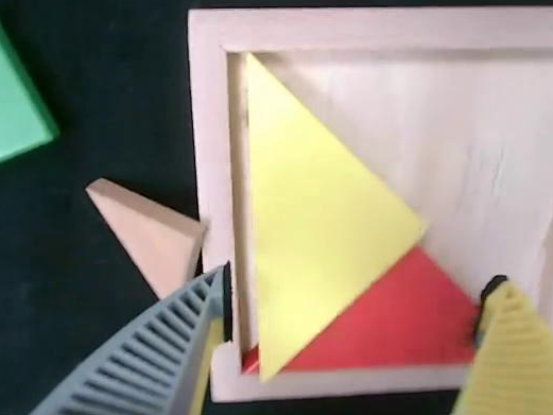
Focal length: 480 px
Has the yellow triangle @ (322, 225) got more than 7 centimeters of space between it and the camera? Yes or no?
yes
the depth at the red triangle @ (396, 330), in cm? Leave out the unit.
15.8
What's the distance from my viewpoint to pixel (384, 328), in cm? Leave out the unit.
15.8
